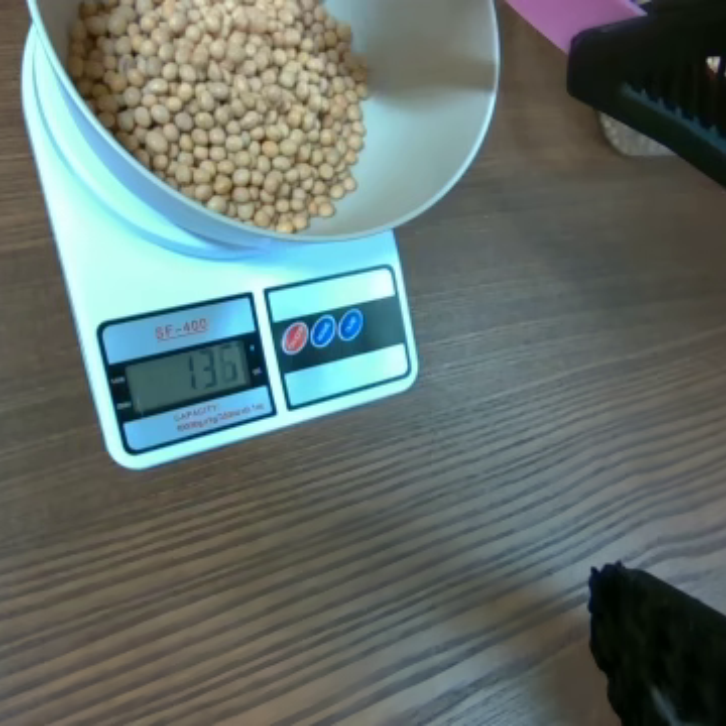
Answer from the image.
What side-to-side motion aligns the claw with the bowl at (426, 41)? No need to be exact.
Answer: Estimate: 51 millimeters right.
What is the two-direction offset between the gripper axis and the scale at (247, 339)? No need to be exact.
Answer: It's 25 millimeters left and 44 millimeters down.
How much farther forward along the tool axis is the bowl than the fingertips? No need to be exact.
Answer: Approximately 232 millimeters.
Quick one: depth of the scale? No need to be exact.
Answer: Estimated at 286 millimeters.
